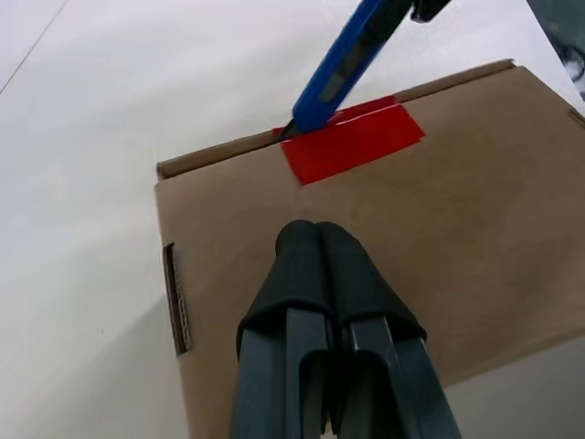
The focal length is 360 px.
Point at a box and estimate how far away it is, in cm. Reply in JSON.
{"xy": [468, 217], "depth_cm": 10.9}
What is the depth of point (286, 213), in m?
0.12
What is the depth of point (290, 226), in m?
0.10
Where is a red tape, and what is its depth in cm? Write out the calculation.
Location: (362, 133)
Endpoints: (288, 161), (409, 115)
Size in the image = √((409 − 288)² + (161 − 115)²) = 129 px
Actual size ≈ 5.0 cm
Distance = focal length × actual size ÷ size in the image = 360 × 5.0 ÷ 129 = 14.0 cm
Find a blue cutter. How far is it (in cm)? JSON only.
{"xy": [377, 18], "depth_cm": 11.6}
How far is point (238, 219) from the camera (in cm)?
11.6
